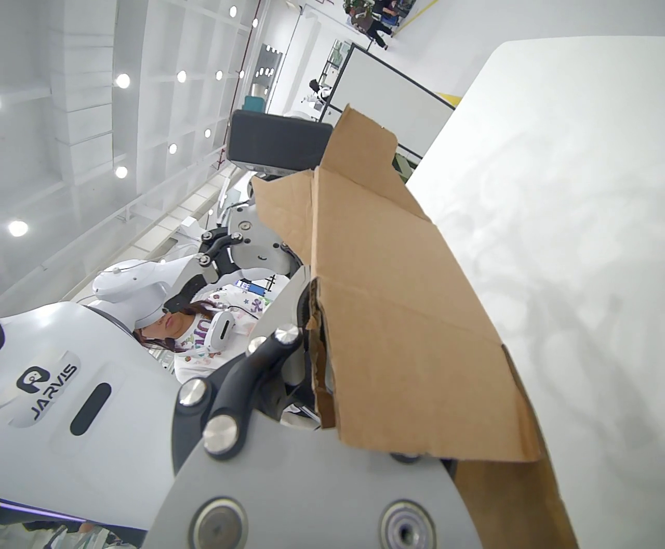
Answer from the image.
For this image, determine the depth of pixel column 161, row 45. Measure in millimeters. ~3993 mm.
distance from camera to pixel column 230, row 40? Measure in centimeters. ~532.6 cm.
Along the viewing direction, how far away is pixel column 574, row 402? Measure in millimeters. ~171 mm.
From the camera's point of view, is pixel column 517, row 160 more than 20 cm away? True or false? True.
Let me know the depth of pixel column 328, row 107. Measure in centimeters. ~147.4 cm.
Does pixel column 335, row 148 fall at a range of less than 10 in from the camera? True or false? True.
